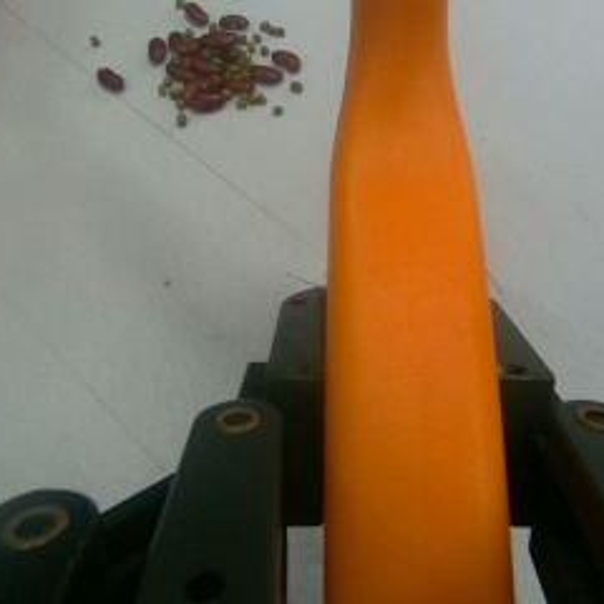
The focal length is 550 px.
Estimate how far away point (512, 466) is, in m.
0.079
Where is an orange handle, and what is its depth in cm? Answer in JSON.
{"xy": [416, 489], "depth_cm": 6.7}
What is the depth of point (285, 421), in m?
0.079
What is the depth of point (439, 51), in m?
0.096
